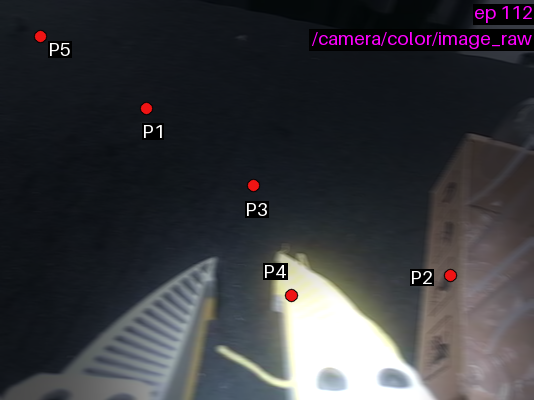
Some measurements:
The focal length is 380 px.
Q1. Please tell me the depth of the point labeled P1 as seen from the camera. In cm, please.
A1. 28.7

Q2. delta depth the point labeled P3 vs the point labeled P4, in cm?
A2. 13.8

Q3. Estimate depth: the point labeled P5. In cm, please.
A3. 33.9

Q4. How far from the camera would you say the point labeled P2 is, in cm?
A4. 17.8

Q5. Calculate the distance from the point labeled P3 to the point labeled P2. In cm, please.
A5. 12.4

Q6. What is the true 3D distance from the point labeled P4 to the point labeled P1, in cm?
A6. 22.2

